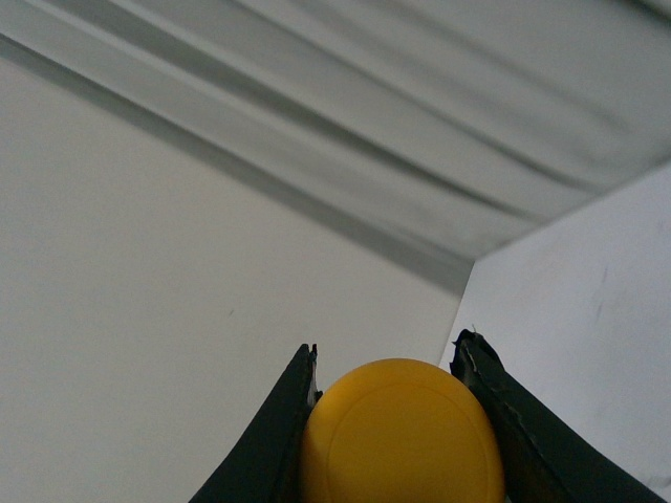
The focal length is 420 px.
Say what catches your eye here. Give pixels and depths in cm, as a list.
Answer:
- round yellow cap (404, 436): 7.4 cm

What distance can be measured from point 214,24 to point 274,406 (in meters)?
0.57

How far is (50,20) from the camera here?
65.8 centimetres

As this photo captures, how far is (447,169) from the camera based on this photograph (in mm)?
632

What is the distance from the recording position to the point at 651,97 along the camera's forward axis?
419 mm

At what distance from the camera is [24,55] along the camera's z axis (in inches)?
32.14

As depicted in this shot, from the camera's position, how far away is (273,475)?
62mm

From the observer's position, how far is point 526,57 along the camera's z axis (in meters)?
0.42

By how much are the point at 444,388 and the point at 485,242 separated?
0.79 m

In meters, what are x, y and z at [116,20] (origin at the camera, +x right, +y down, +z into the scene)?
(-0.318, -0.343, 0.599)

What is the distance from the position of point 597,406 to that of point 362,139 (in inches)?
17.95

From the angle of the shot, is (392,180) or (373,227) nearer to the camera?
(392,180)

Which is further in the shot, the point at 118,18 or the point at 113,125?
the point at 113,125

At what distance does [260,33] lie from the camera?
20.17 inches

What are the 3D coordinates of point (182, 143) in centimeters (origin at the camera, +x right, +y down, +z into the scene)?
(-32.0, -23.8, 86.8)

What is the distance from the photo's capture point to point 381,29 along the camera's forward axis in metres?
0.45

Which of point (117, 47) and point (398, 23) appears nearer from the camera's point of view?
point (398, 23)

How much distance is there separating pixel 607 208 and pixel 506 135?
0.18 m
